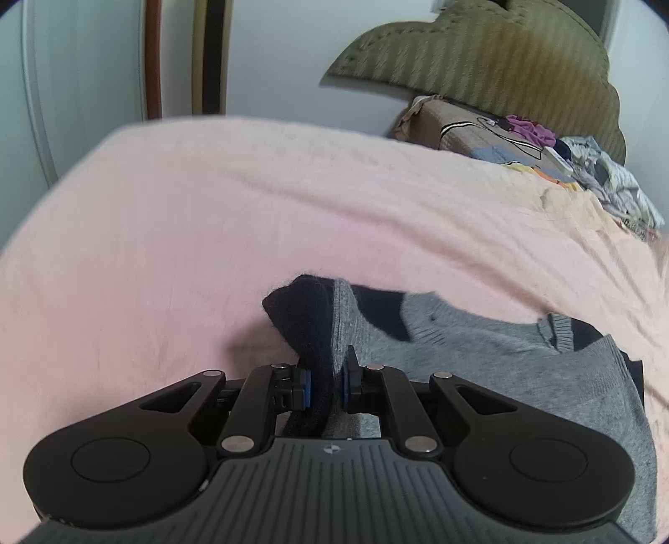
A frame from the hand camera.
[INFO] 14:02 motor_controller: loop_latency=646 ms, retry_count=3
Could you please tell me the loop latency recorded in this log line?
646 ms
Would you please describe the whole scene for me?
A bed with a pale sheet fills most of the view, and a knit garment lies on it, held between the fingers of a gripper. Behind it are a padded headboard and a small pile of cloth and other items, with a plain wall beyond.
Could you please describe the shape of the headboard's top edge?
It is curved and scalloped, with rounded lobes.
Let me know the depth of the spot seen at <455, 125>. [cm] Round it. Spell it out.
Eighty-nine centimetres.
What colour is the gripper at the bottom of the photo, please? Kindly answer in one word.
Black
